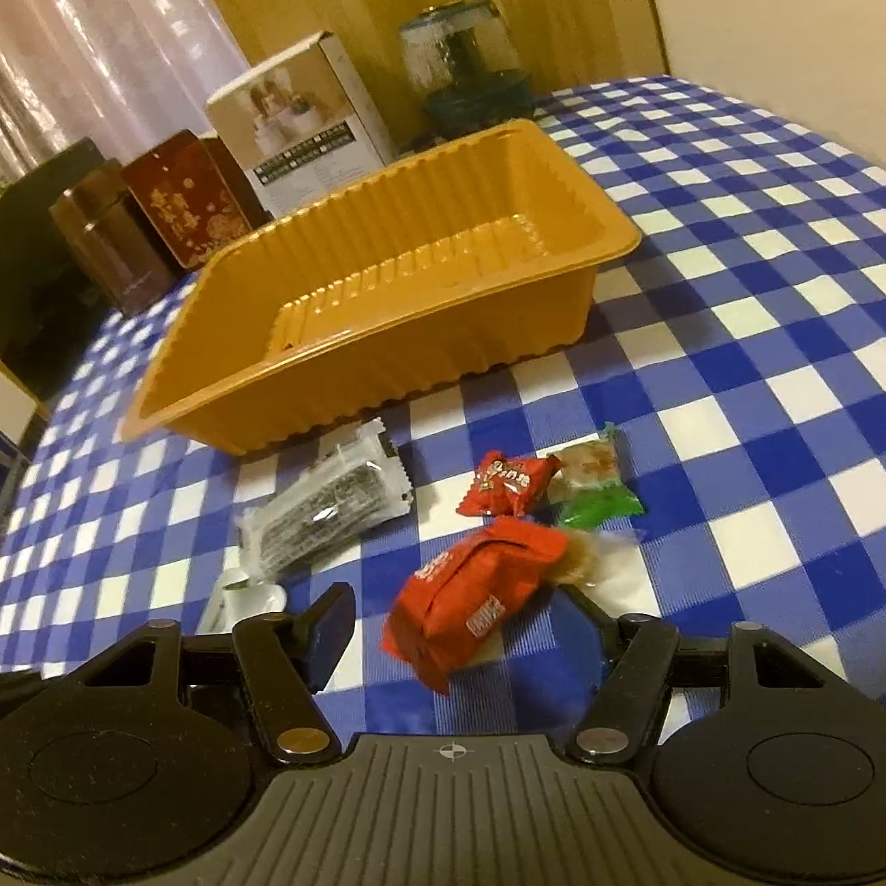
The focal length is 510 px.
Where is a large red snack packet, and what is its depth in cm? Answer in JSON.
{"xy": [473, 600], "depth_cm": 15.6}
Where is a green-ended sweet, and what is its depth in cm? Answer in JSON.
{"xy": [593, 480], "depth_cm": 17.9}
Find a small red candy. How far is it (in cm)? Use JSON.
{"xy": [508, 480], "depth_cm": 19.0}
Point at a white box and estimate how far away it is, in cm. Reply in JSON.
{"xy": [297, 129], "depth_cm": 39.9}
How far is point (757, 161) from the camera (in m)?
0.300
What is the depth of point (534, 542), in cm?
16.3
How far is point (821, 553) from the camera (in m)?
0.144
